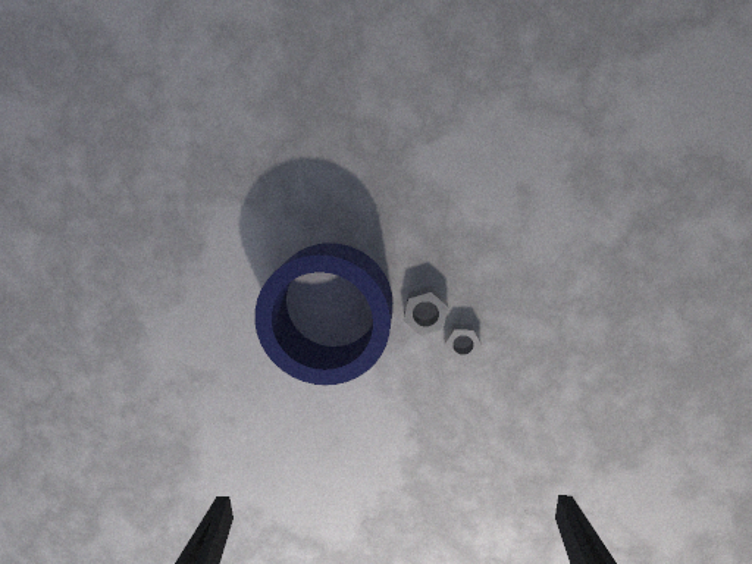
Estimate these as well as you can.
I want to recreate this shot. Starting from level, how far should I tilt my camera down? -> 75°.
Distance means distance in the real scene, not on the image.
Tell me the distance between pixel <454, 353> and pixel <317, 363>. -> 11 cm.
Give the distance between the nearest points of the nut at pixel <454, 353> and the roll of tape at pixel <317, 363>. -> 5 cm.
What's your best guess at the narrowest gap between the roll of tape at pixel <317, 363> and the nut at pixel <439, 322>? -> 1 cm.
